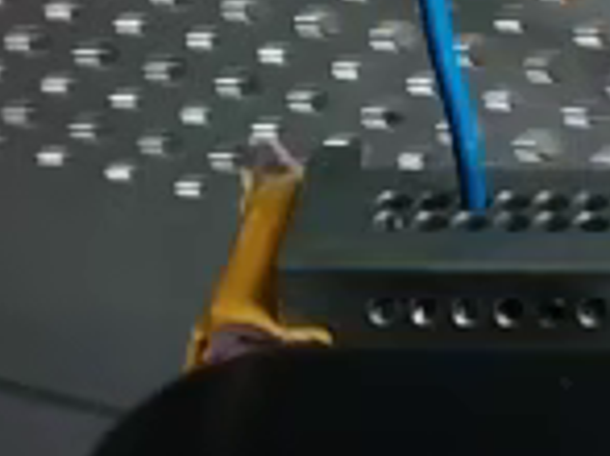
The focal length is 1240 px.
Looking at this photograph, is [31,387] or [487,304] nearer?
[487,304]

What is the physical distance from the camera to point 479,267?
0.363ft

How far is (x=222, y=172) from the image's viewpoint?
333mm

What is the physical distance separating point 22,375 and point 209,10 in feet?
0.40

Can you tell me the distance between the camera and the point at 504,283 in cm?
11.1

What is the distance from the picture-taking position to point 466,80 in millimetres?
301

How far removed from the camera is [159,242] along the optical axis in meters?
0.34

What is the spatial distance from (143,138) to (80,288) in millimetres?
48

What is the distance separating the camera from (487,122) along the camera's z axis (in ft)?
0.99

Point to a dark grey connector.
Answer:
[504,230]

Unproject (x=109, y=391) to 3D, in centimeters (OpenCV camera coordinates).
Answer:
(-5.3, 4.5, 36.4)

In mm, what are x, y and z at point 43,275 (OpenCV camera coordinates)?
(-71, 13, 362)

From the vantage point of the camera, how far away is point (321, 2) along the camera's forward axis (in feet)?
1.02

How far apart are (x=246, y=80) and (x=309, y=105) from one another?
0.70 inches

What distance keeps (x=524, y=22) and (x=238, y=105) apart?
0.08m

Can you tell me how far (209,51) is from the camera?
0.33 metres
